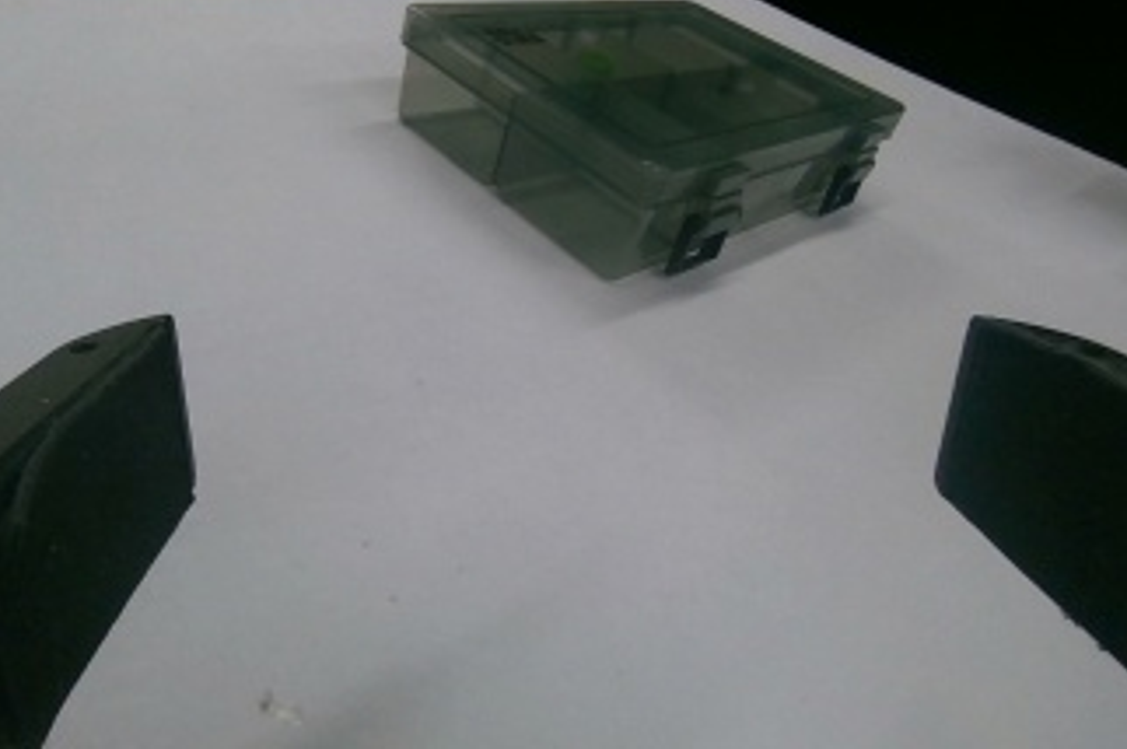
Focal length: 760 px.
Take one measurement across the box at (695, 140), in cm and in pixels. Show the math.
True size ~ 19.5 cm
Edge pixels: (432, 140), (880, 140)
Size in pixels = 880 - 432 = 448 px
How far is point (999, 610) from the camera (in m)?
0.191
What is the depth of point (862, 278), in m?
0.313
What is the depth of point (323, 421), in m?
0.187
